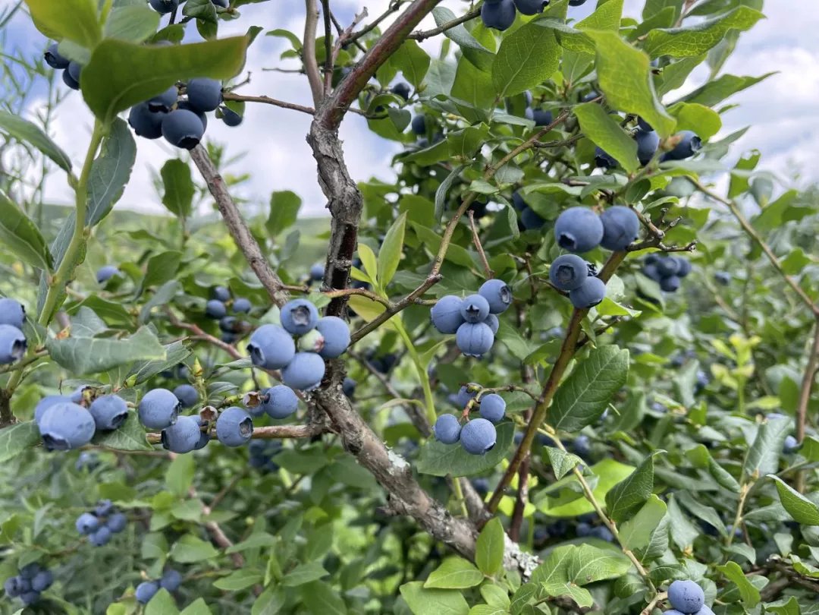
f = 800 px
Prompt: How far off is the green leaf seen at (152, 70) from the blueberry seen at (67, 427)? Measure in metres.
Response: About 0.093 metres.

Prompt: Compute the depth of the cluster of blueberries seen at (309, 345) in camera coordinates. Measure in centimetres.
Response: About 21.8 centimetres.

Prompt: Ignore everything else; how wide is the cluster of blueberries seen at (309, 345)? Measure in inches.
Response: About 1.1 inches.

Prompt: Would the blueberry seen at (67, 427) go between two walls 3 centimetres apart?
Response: Yes.

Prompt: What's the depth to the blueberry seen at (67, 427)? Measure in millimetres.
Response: About 208 millimetres.

